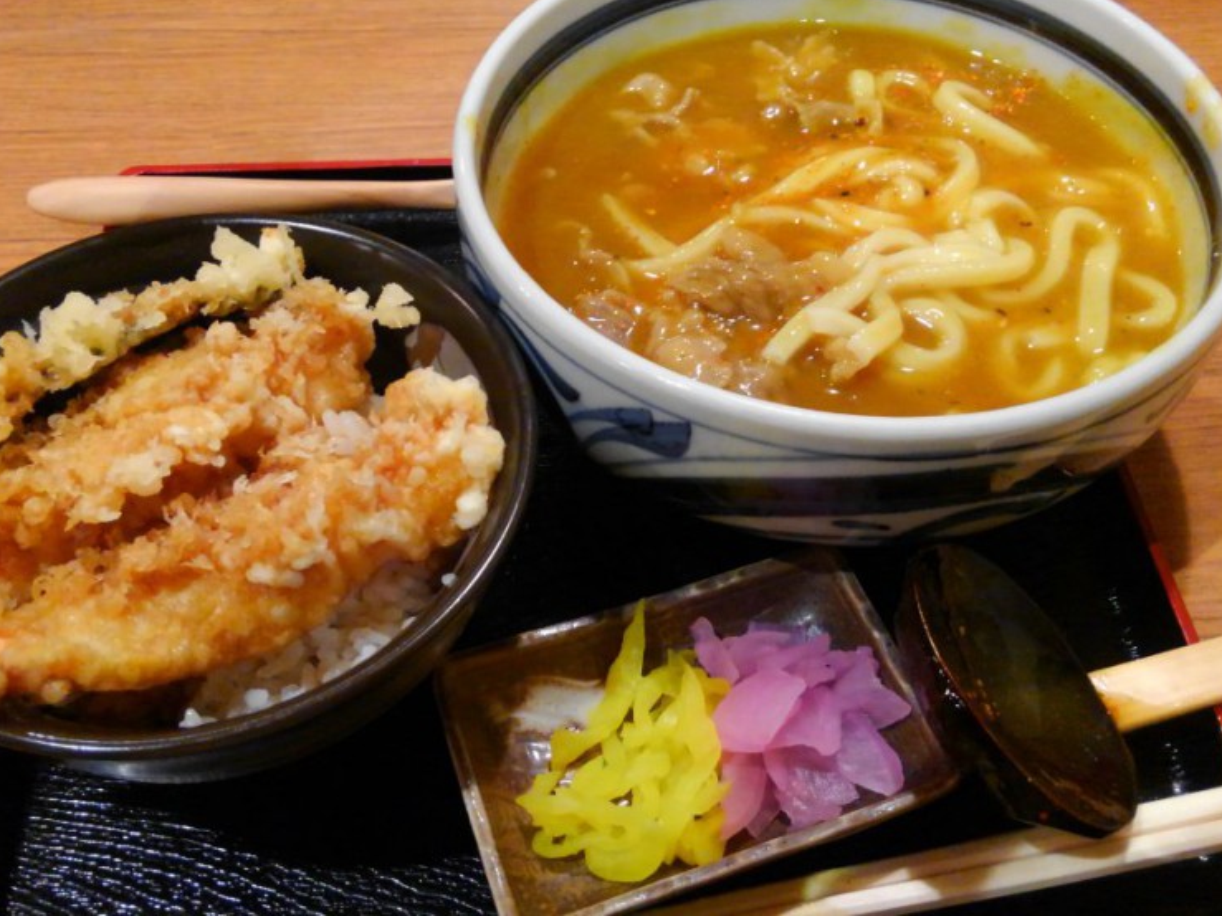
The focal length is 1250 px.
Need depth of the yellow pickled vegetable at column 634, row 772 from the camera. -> Around 26.1 cm.
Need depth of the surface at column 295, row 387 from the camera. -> Around 28.4 cm.
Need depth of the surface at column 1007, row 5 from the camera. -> Around 34.8 cm.
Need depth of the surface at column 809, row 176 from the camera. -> Around 34.7 cm.
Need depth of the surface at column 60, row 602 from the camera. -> Around 24.7 cm.
